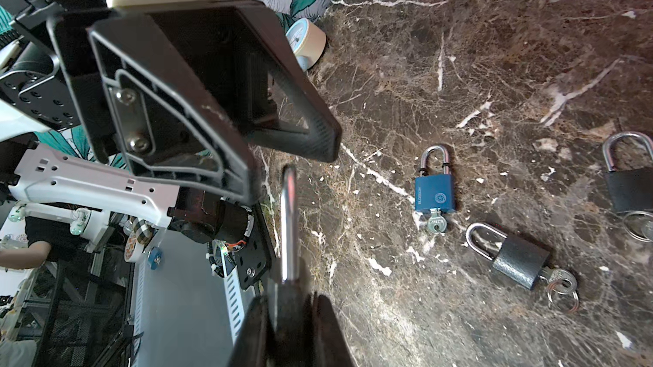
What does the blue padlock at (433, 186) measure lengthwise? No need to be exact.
roughly 0.09 m
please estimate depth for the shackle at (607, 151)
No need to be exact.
roughly 0.22 m
